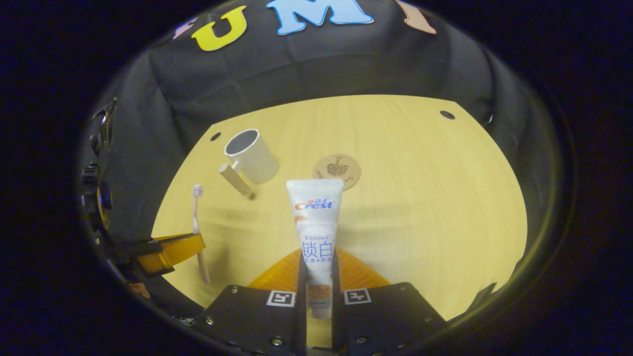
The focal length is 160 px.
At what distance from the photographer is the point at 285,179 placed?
31.5cm

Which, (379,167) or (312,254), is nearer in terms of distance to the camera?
(312,254)

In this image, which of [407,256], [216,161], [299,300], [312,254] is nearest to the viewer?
[299,300]

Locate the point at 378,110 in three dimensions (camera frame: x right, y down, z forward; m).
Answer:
(0.191, -0.256, 0.421)

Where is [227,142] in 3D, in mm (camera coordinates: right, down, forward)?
(-318, -160, 481)

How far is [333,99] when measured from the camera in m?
0.518

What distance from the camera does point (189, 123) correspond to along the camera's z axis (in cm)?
66.7

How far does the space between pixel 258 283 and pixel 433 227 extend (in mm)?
252

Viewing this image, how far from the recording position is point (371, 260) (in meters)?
0.193

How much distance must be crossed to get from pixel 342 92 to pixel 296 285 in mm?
662

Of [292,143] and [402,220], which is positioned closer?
[402,220]

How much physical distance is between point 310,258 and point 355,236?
0.123m

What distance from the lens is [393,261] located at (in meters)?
0.182

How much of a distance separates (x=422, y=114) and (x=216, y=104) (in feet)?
2.924

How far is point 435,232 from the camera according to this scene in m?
0.189

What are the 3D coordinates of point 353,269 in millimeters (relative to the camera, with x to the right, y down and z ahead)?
(27, 74, 101)

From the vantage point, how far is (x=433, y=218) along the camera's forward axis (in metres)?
0.202

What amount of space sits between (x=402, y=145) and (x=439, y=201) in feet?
0.541

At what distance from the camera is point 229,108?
2.023ft

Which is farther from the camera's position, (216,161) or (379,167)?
(216,161)

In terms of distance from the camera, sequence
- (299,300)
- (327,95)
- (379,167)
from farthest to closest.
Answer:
(327,95), (379,167), (299,300)

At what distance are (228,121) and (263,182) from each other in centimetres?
54.5

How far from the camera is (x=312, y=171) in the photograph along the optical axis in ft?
1.028
